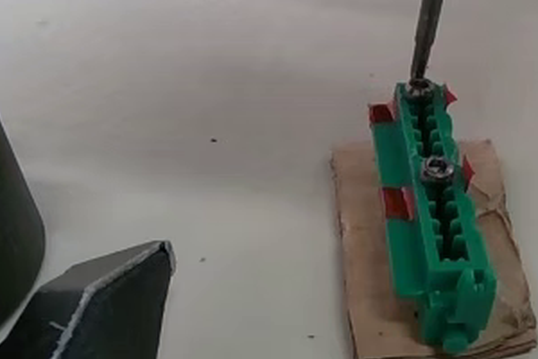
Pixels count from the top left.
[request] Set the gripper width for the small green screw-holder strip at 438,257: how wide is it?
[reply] Approximately 14 millimetres
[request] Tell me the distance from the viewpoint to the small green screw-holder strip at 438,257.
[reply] Approximately 96 millimetres
